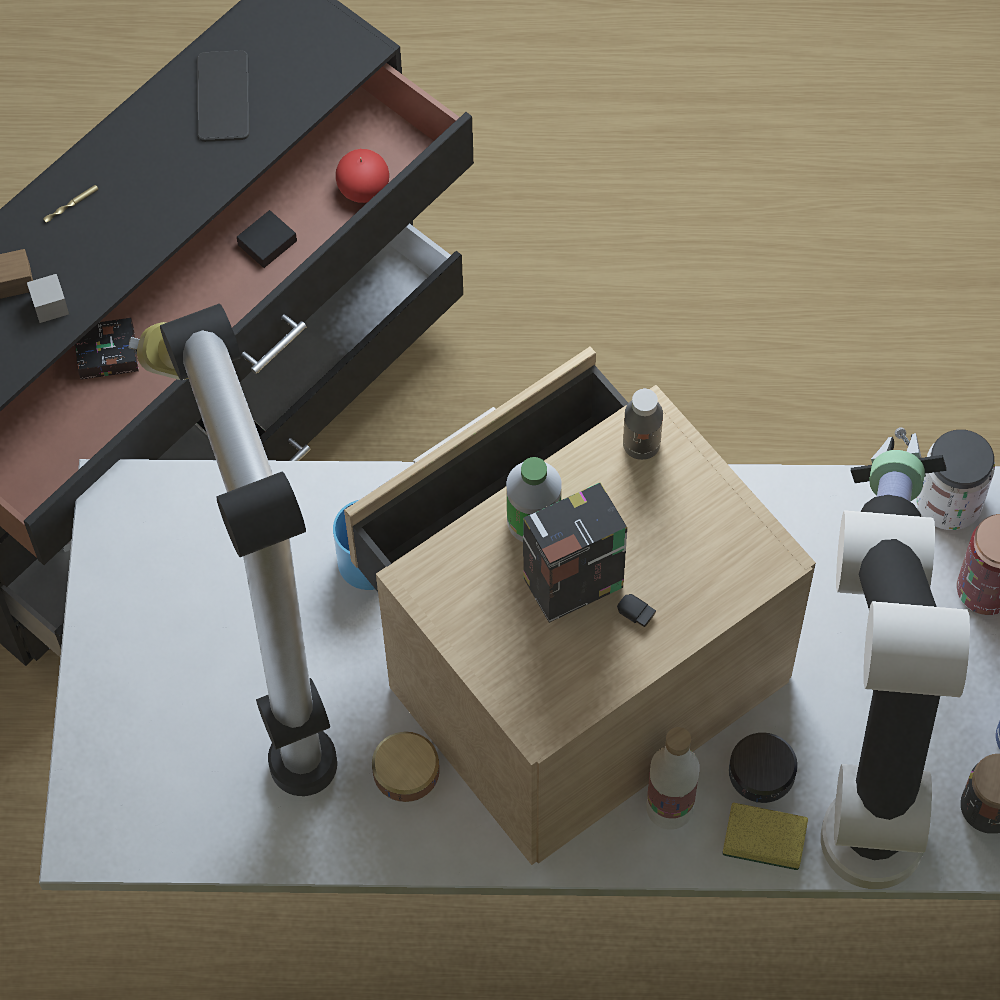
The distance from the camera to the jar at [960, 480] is 3.52 meters.
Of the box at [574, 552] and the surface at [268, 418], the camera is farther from the surface at [268, 418].
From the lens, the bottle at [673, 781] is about 3.31 meters away.
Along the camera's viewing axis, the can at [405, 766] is 3.45 meters out.
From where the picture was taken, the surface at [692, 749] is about 3.48 meters away.
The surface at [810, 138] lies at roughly 4.68 meters from the camera.
